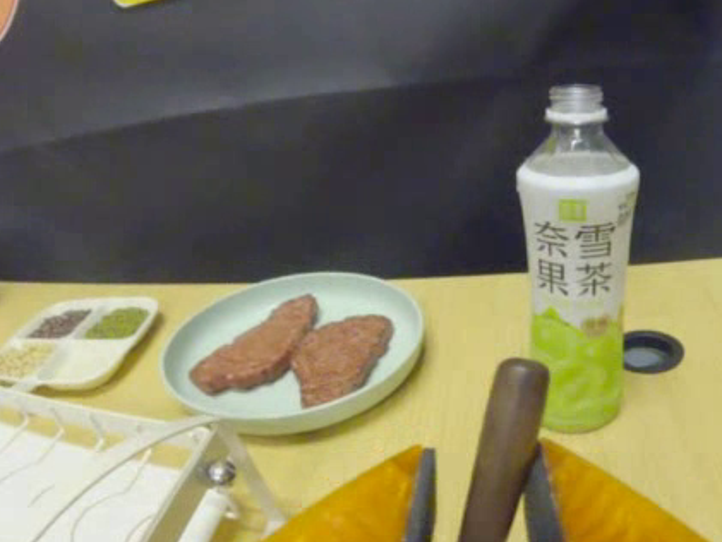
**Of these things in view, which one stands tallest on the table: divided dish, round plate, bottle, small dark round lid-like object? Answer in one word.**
Bottle

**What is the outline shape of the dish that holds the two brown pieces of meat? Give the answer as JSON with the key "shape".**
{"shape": "round"}

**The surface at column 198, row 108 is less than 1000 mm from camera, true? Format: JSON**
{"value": true}

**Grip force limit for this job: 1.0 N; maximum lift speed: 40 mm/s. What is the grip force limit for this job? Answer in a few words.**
1.0 N

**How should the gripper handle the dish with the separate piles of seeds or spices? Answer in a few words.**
Keep it level to avoid spilling.

